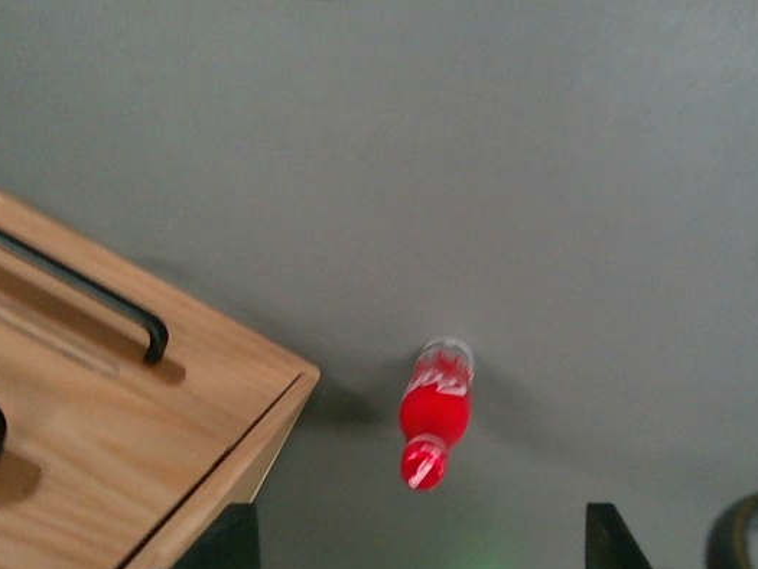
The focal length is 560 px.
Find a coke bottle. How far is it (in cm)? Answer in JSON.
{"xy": [435, 409], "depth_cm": 39.3}
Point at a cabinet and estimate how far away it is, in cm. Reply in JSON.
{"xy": [111, 452], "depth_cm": 30.4}
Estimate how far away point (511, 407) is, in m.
0.530
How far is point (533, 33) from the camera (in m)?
0.438
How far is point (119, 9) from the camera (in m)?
0.447
